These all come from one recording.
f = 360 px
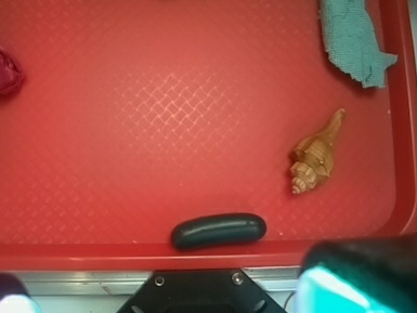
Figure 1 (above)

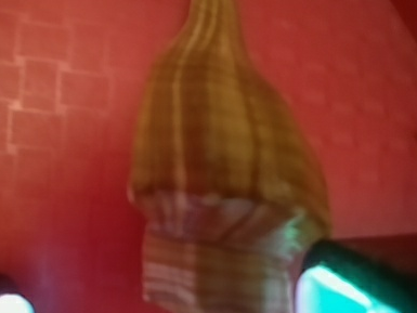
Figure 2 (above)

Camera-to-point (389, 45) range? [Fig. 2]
It's about 8.4 cm away.

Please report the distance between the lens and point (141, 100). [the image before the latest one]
Close to 28.7 cm.

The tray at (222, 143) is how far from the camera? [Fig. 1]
The tray at (222, 143) sits about 29.1 cm away.

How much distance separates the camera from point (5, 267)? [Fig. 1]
The camera is 25.0 cm from point (5, 267).

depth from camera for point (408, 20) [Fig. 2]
It's roughly 8.4 cm from the lens.

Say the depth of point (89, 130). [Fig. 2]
About 6.3 cm from the camera.

